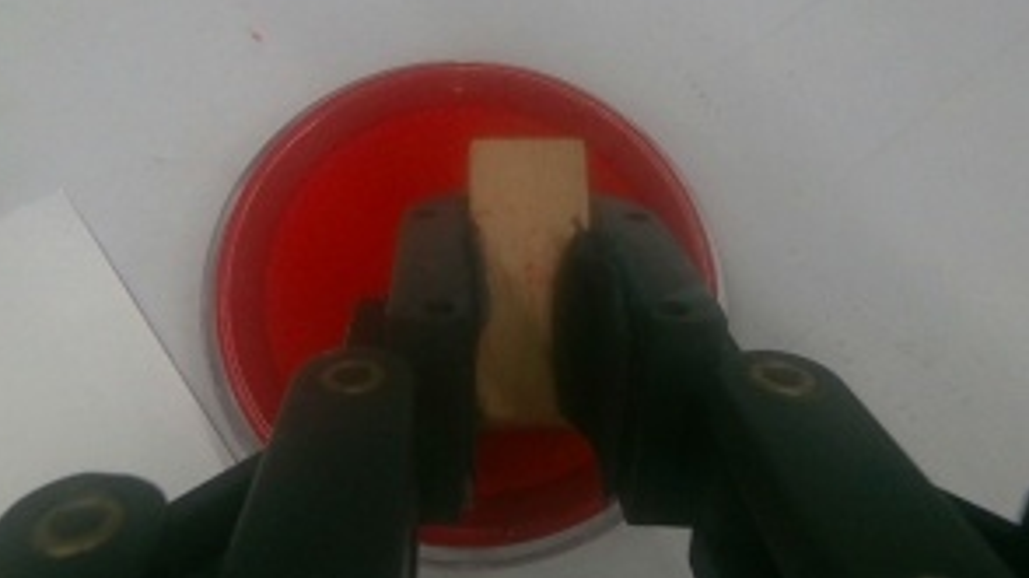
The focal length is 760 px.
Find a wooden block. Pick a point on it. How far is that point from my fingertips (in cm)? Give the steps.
Where the fingertips would meet: at (520, 282), depth ≈ 11.2 cm
Wooden block: at (526, 173), depth ≈ 9.5 cm
Forward = object depth − fingertip depth = 9.5 − 11.2 = -1.7 cm
Right of the fingertips ≈ -0.1 cm
Down from the fingertips ≈ -1.5 cm
Straight-line distance = √(forward² + right² + down²) = √((-1.7)² + (-0.1)² + (-1.5)²) = 2.3 cm
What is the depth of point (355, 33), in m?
0.148
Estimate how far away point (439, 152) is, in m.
0.126
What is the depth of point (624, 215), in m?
0.094
